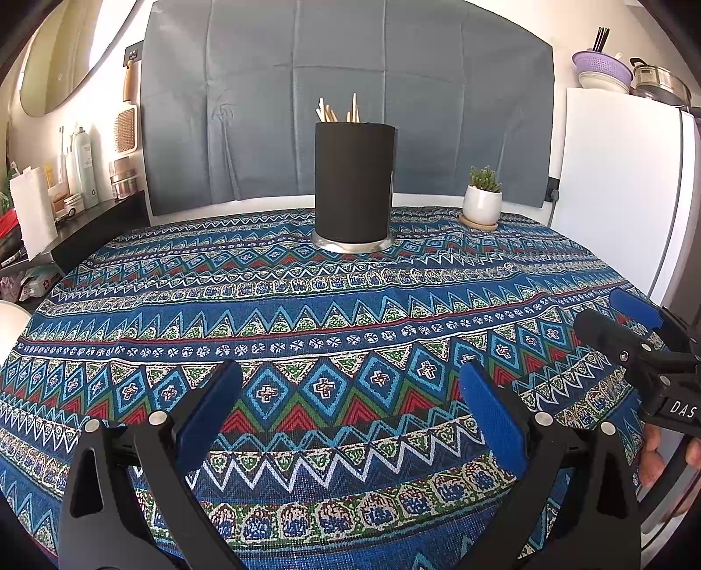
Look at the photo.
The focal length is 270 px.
Q1. When you look at this picture and think about how far things are from the camera, which would you say is nearer, the tall black cylindrical utensil holder or the patterned blue woven tablecloth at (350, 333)?
A1. the patterned blue woven tablecloth

Q2. Give me the width of the tall black cylindrical utensil holder, please. Answer in inches. A rough figure will do.
A2. approximately 4 inches

